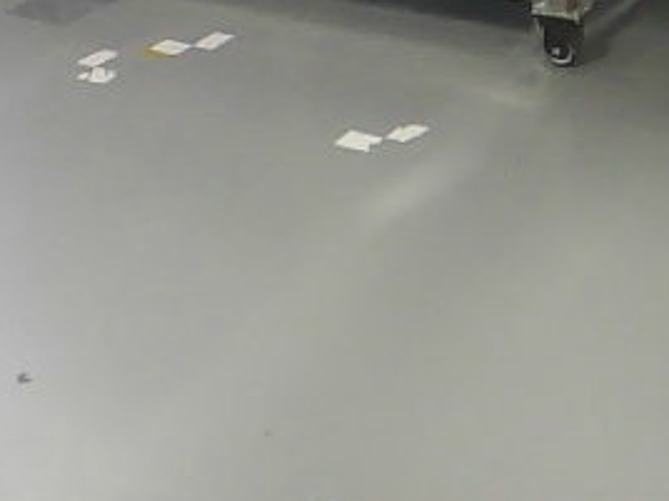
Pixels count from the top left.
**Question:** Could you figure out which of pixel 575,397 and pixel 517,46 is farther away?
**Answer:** pixel 517,46

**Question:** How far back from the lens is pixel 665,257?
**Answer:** 1.64 m

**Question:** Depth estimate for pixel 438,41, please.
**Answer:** 2.29 m

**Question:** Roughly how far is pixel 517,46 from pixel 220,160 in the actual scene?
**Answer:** 0.60 m

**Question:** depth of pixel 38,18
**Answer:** 2.63 m

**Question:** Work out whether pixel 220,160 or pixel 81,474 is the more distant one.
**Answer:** pixel 220,160

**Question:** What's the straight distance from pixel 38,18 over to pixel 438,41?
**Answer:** 0.86 m

